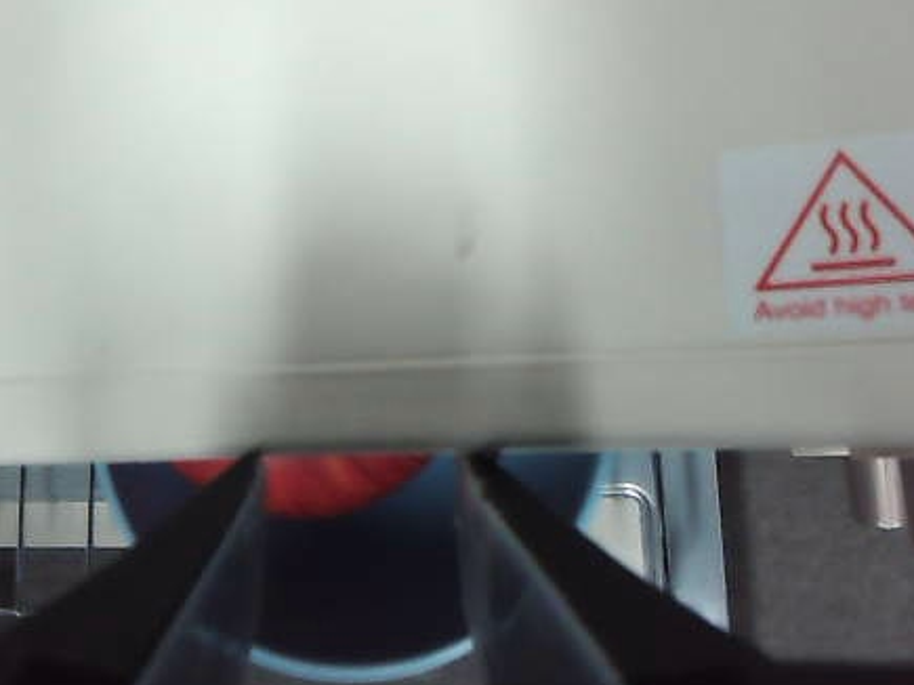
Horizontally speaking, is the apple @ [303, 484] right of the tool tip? nope
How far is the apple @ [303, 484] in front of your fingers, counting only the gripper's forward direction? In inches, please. The apple @ [303, 484] is 3.0in ahead.
